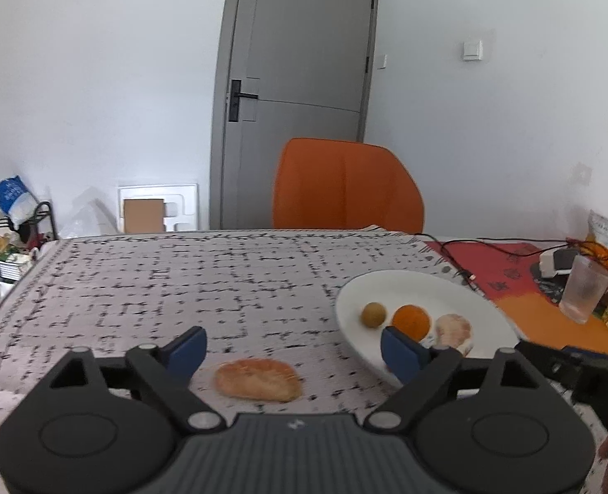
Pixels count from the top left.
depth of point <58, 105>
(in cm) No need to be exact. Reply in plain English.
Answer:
The distance from the camera to point <58, 105> is 120 centimeters.
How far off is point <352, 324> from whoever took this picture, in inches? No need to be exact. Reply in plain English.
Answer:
Looking through the camera, point <352, 324> is about 12 inches away.
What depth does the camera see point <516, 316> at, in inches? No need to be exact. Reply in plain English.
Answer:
The distance from the camera to point <516, 316> is 15 inches.
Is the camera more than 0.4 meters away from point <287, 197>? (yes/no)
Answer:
Yes.
